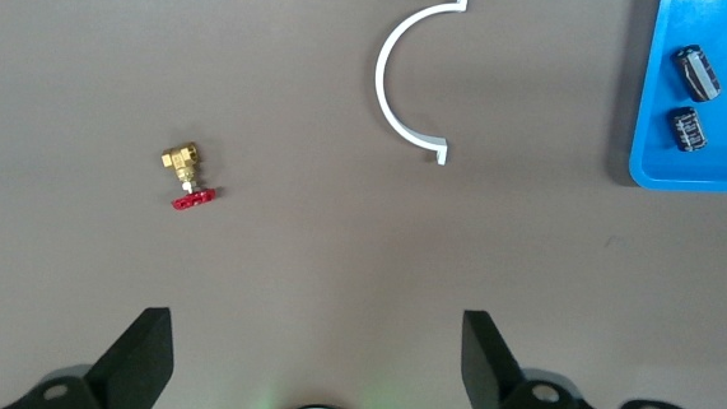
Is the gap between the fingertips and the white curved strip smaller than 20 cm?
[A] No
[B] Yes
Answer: A
